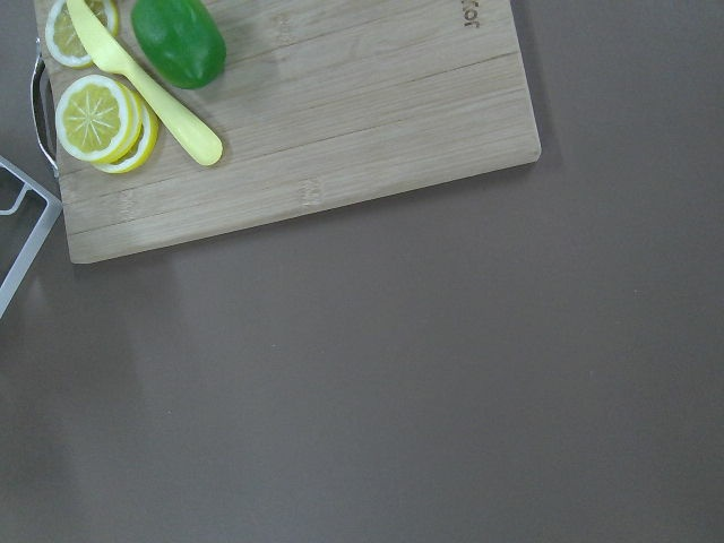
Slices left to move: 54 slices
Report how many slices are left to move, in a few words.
54 slices
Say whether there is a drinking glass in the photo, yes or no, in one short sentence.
No, there is no drinking glass in the photo.
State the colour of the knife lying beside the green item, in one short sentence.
The knife is pale yellow.
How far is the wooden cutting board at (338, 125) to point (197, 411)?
8.6 inches
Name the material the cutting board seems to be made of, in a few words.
Wood or bamboo
